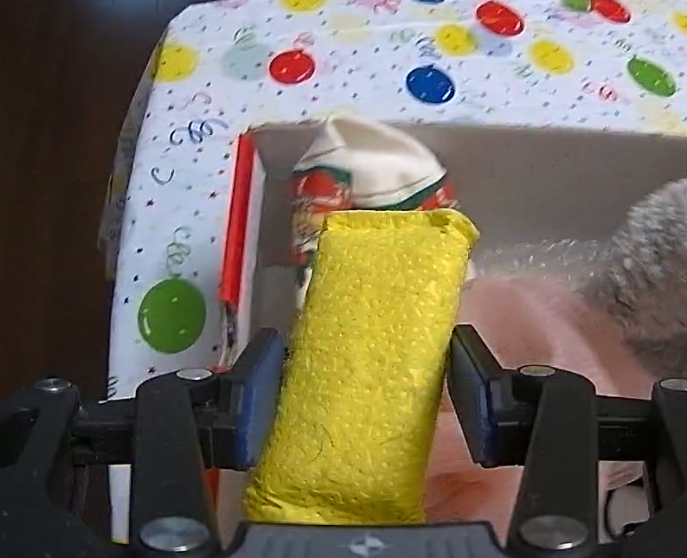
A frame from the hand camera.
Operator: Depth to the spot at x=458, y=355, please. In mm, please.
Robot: The depth of the spot at x=458, y=355 is 136 mm.
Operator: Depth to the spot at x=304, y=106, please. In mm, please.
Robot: The depth of the spot at x=304, y=106 is 450 mm.
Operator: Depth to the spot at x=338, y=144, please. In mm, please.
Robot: The depth of the spot at x=338, y=144 is 257 mm.
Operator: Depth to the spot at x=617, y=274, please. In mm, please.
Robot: The depth of the spot at x=617, y=274 is 202 mm.
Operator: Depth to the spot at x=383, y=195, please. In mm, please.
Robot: The depth of the spot at x=383, y=195 is 288 mm.
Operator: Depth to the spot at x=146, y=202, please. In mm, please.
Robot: The depth of the spot at x=146, y=202 is 398 mm.
